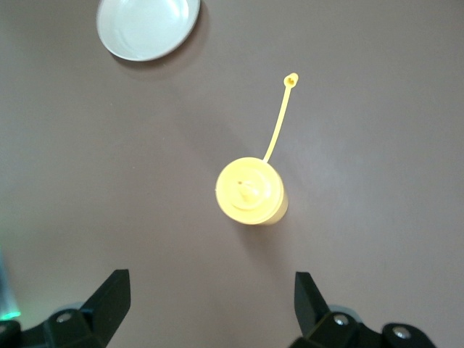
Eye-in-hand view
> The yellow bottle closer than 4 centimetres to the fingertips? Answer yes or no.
No.
